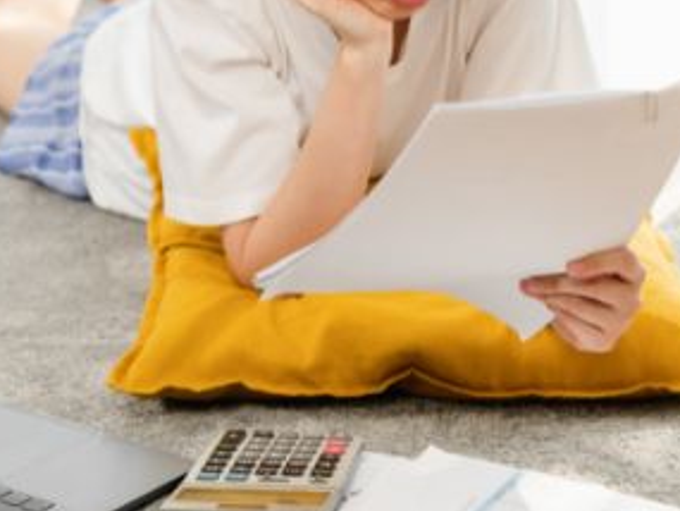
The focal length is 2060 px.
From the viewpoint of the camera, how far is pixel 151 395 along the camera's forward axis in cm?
172

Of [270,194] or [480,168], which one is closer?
[480,168]

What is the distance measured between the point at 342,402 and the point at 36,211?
2.08 ft

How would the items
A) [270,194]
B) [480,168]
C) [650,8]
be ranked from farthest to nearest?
[650,8]
[270,194]
[480,168]

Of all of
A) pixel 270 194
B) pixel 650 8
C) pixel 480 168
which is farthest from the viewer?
pixel 650 8

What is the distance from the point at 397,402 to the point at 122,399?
23 cm

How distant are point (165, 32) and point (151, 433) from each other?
335 mm

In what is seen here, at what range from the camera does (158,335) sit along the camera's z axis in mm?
1703

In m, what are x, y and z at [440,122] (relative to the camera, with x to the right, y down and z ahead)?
(0.07, -0.09, 1.35)

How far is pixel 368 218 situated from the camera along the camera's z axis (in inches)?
56.5

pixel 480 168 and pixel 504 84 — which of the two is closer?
pixel 480 168

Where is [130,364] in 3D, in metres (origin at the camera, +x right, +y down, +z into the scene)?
(-0.18, 0.09, 1.74)

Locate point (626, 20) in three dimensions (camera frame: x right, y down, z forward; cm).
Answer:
(33, -27, 235)

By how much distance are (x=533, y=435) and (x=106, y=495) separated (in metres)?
0.36

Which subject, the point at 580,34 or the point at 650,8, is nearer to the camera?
the point at 580,34

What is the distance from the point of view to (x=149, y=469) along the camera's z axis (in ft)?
5.17

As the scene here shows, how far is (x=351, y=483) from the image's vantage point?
152cm

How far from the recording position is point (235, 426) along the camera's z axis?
1.63 meters

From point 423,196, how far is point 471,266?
13cm

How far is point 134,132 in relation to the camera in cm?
207

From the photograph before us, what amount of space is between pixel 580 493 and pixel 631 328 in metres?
0.22

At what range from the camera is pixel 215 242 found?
182 cm

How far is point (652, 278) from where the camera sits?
1750mm
